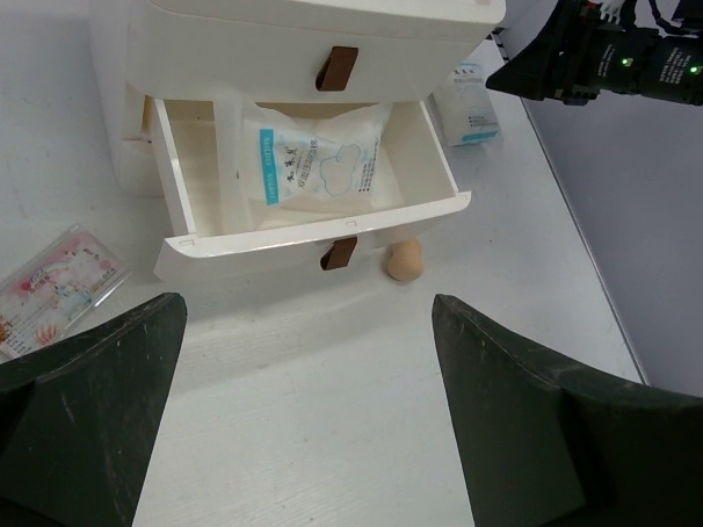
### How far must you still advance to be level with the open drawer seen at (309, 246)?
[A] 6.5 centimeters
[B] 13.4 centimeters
[B]

